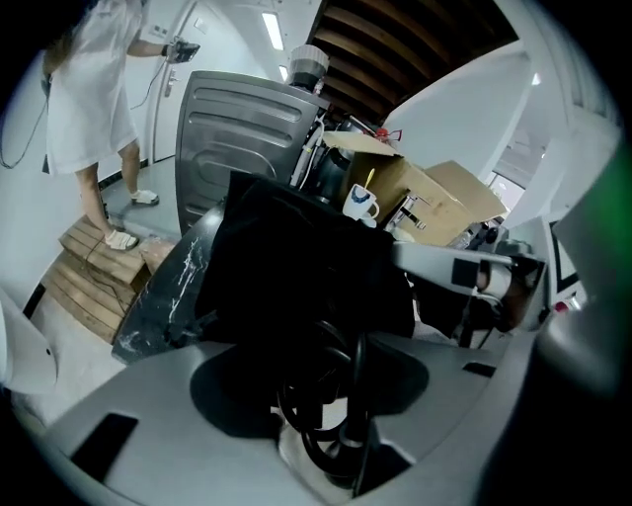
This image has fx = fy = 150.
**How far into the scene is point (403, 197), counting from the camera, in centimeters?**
46.9 centimeters

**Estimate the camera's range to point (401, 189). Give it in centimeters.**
45.7 centimeters

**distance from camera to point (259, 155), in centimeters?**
47.6 centimeters

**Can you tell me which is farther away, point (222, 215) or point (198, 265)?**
point (222, 215)

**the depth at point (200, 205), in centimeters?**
57.9 centimeters

